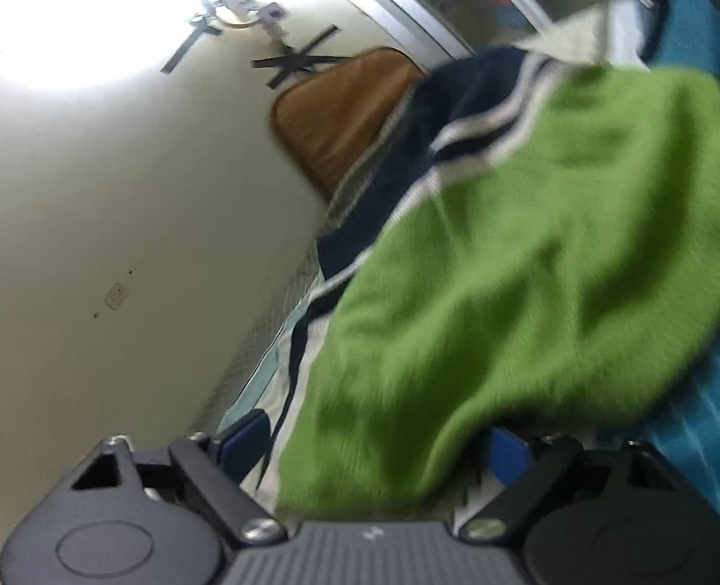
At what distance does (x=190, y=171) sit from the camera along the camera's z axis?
0.56 metres

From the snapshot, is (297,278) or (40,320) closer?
(40,320)

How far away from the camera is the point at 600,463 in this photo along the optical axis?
0.08 m

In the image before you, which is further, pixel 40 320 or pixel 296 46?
pixel 296 46

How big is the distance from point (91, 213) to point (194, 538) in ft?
1.97

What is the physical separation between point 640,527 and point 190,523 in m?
0.08

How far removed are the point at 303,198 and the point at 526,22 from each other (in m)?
0.59

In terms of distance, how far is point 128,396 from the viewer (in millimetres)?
516

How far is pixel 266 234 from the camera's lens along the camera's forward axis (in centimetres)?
63.0

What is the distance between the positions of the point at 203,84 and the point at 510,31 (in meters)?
0.61

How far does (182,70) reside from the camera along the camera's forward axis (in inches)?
20.92

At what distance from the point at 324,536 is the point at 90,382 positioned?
60.2 cm

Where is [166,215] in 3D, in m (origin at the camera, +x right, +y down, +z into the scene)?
(-0.303, -0.127, 0.547)

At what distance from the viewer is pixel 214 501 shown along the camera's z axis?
6.8 cm

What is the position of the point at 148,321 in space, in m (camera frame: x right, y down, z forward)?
(-0.328, 0.038, 0.536)

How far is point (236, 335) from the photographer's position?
0.60 metres

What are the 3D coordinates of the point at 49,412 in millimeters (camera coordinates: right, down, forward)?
(-491, 170, 438)

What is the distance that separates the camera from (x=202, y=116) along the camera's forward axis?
56.1cm

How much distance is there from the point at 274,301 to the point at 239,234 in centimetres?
12.5

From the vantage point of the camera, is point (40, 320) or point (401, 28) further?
point (401, 28)

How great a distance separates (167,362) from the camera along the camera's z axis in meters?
0.55
